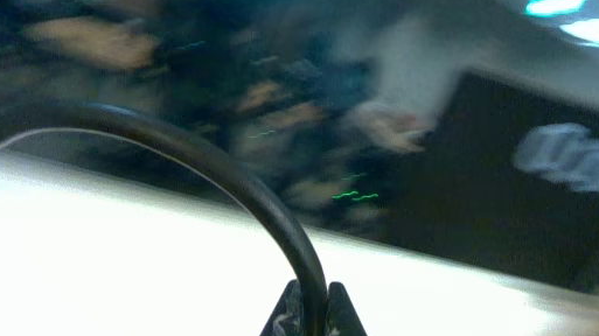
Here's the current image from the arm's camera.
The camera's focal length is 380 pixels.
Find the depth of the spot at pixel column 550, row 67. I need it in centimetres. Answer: 55.9
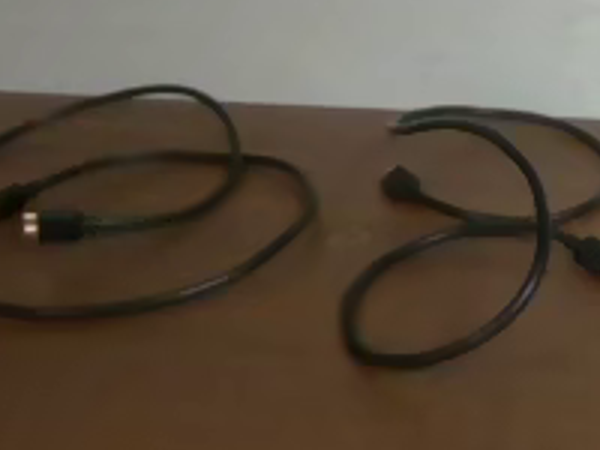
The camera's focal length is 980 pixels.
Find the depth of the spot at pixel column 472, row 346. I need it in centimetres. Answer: 40.7
